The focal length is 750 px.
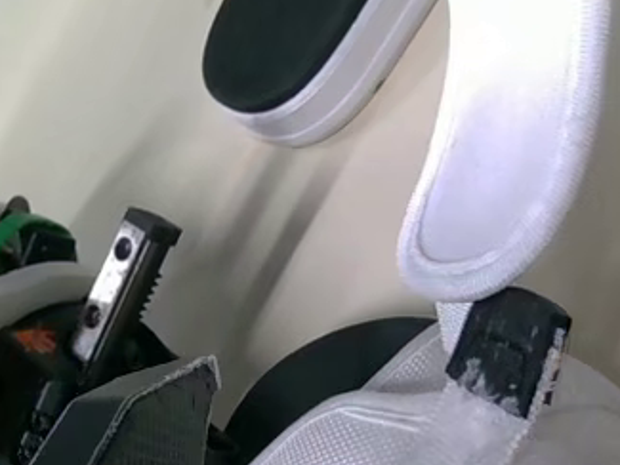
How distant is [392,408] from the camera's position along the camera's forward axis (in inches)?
5.86

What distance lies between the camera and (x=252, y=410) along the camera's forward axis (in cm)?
23.2

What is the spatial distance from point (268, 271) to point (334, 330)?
0.168 ft

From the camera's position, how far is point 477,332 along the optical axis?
124 mm

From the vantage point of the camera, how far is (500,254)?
11.6 cm

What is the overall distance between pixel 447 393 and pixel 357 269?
4.41 inches

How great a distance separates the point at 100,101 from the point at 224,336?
0.185 m

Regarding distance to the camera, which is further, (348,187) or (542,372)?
(348,187)

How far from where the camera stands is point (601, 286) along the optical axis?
0.177 m

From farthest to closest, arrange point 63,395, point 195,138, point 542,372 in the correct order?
point 195,138 → point 63,395 → point 542,372

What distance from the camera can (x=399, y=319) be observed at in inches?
8.24

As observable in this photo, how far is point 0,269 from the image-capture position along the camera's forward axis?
0.759 ft

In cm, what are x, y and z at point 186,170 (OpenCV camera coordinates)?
(-5.1, -2.5, 32.6)

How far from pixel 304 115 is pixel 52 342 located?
106 mm

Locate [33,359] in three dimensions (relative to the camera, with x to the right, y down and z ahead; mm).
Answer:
(-71, 33, 202)

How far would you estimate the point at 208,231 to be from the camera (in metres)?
0.301

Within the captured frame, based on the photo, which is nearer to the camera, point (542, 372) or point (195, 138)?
point (542, 372)

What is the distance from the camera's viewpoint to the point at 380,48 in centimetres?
24.6

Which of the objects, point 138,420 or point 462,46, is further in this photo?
point 462,46

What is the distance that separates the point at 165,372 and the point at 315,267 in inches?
6.24

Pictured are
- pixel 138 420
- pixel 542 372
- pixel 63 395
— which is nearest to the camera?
pixel 138 420

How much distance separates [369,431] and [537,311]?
4.5 cm

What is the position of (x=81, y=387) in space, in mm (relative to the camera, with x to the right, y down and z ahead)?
(-60, 41, 203)
